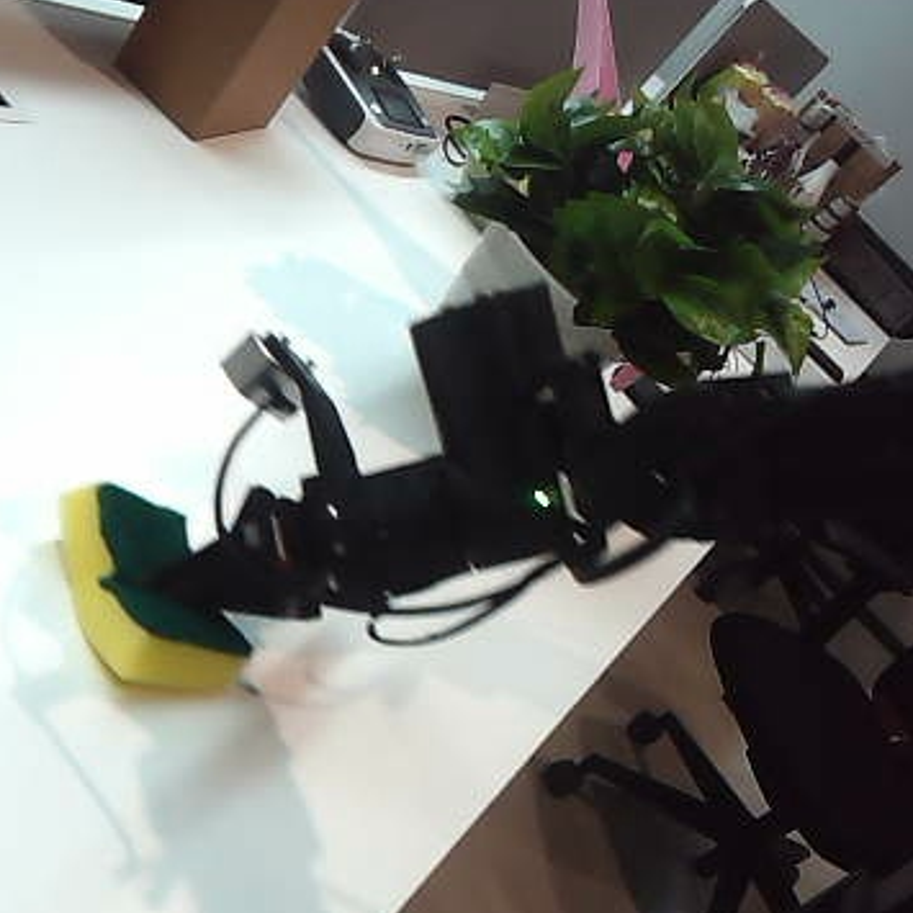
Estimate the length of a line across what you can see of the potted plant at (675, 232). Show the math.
Physical size ≈ 28.0 cm
Edge pixels: (534, 88), (800, 360)
Size in the image = √((800 − 534)² + (360 − 88)²) = 380 px
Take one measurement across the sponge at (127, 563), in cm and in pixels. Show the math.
Physical size ≈ 10.7 cm
Edge pixels: (88, 487), (193, 690)
Size in the image = √((193 − 88)² + (690 − 487)²) = 229 px
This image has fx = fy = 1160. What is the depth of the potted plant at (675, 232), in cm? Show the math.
Depth = focal length × physical size ÷ size in the image = 1160 × 28.0 ÷ 380 = 85.5 cm
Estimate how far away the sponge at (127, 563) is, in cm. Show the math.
Depth = focal length × physical size ÷ size in the image = 1160 × 10.7 ÷ 229 = 54.2 cm
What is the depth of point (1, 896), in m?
0.417
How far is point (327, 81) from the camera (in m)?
1.231
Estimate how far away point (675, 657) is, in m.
2.985
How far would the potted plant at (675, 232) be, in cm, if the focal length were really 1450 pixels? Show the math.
Depth = focal length × physical size ÷ size in the image = 1450 × 28.0 ÷ 380 = 106.8 cm
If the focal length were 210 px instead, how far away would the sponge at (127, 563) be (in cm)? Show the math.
Depth = focal length × physical size ÷ size in the image = 210 × 10.7 ÷ 229 = 9.8 cm
